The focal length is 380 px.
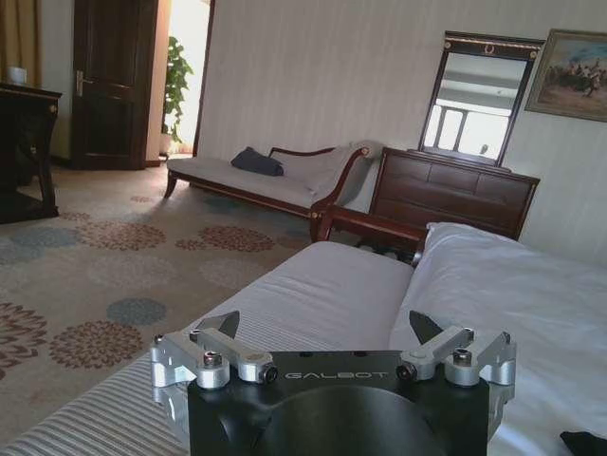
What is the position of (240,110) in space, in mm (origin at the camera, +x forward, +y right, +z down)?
(3717, -616, -1196)

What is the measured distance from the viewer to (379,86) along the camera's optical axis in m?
3.246

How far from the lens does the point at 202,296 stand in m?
1.802

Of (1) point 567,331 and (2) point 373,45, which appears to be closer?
(1) point 567,331

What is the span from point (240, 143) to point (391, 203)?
169.2 centimetres

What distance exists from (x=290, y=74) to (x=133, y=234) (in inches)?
81.92

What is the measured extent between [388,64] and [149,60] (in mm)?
2481

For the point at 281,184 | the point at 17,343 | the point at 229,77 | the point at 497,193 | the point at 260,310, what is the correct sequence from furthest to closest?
the point at 229,77 > the point at 281,184 > the point at 497,193 > the point at 17,343 > the point at 260,310

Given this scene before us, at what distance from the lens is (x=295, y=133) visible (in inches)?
141.11

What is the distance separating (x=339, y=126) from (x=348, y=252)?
2.194 meters

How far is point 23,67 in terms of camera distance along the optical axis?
11.769 feet

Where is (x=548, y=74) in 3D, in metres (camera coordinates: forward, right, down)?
(2.795, 1.854, -1.177)

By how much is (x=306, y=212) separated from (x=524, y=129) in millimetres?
1829

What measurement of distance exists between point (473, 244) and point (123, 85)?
12.477ft

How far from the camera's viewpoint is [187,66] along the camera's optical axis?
476.7cm

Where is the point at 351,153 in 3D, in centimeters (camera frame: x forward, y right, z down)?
(276.5, 36.0, -57.4)

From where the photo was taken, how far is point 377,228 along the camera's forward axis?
158.7 centimetres

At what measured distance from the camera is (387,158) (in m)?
2.923

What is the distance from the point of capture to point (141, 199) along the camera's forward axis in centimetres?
314.9

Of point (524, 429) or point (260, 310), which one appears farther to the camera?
point (260, 310)

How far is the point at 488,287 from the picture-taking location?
889mm

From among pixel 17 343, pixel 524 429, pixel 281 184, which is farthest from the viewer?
pixel 281 184

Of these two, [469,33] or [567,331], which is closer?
[567,331]
